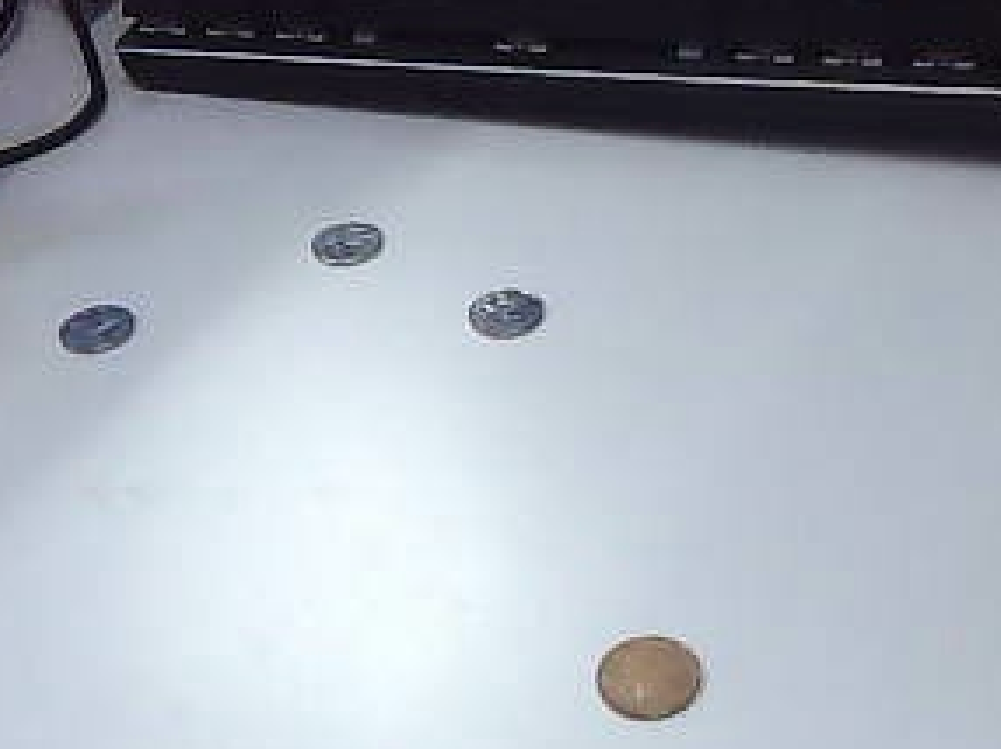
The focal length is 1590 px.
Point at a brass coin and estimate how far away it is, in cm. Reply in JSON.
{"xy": [649, 673], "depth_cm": 30.6}
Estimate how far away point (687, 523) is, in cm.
33.5
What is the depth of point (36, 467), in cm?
36.9
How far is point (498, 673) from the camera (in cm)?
31.1
